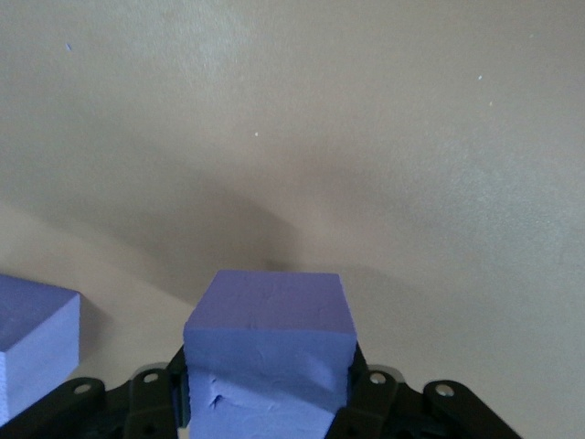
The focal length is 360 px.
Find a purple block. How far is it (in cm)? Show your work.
Location: (271, 338)
Edges: (186, 354), (353, 354)
Span in the image = 353 - 186 = 167 px
Actual span ~ 5.8 cm
Distance = focal length * actual span / span in the image = 360 * 5.8 / 167 = 12.5 cm
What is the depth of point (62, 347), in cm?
22.4
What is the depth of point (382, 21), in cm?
17.4
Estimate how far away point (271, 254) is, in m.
0.216
